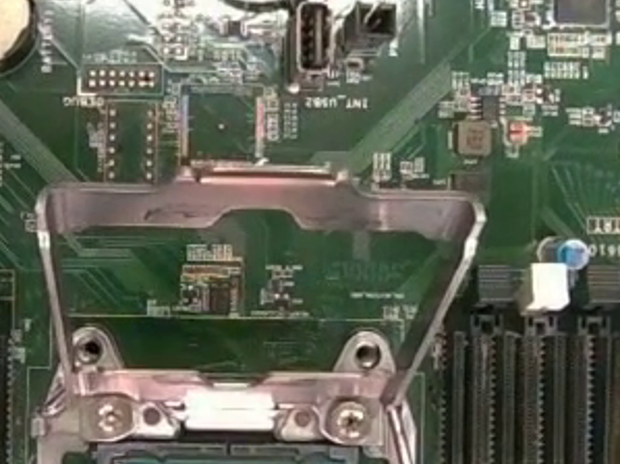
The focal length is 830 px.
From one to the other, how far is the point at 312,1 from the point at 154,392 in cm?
8.1

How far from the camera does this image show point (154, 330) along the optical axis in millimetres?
163

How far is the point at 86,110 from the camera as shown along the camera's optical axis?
163 millimetres

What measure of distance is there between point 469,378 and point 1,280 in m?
0.096

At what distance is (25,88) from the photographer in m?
0.161

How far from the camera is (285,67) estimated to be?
0.555 feet

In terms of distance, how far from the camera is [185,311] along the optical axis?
16.4 centimetres

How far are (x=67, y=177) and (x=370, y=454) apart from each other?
8.2 cm

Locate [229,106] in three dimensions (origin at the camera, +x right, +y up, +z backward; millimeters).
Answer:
(-17, 26, -168)

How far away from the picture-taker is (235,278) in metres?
0.166

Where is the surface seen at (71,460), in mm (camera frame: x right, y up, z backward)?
(-47, -45, -156)

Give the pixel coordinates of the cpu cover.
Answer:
(258, 201)

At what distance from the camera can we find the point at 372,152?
17.3 centimetres

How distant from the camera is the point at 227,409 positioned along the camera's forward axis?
0.159m

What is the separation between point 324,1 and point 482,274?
0.193 feet
